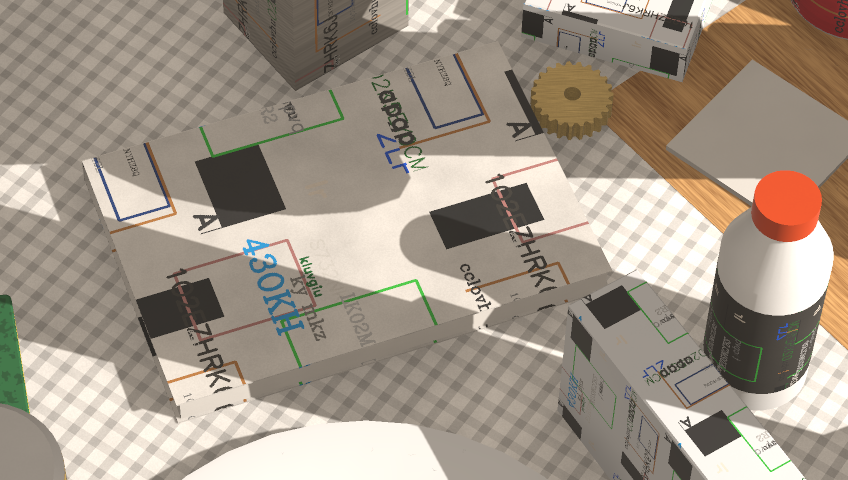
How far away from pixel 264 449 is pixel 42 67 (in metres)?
0.265

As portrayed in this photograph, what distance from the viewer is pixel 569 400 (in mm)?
1382

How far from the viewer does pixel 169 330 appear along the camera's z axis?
1406 millimetres

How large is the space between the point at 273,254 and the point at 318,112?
0.089 meters

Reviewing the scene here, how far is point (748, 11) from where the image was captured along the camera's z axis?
5.068 ft

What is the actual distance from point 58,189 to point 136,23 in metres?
0.112

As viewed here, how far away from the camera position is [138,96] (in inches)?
59.31

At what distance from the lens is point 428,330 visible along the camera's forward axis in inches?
55.69

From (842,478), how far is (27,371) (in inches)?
15.38

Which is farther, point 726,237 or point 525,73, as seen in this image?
point 525,73

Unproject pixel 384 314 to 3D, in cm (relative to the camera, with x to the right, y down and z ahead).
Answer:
(-1.9, 3.6, 141.3)

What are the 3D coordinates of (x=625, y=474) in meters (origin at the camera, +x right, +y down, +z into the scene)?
(0.093, 0.108, 1.361)

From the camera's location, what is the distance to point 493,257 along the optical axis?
4.702ft

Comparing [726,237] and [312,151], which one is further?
[312,151]

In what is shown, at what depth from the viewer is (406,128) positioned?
4.845 feet

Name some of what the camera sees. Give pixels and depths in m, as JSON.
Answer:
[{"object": "tile", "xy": [762, 134], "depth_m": 1.495}, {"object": "book", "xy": [342, 229], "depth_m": 1.441}]

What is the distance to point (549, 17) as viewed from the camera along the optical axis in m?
1.511

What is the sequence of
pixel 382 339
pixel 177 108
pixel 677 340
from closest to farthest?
pixel 677 340 → pixel 382 339 → pixel 177 108
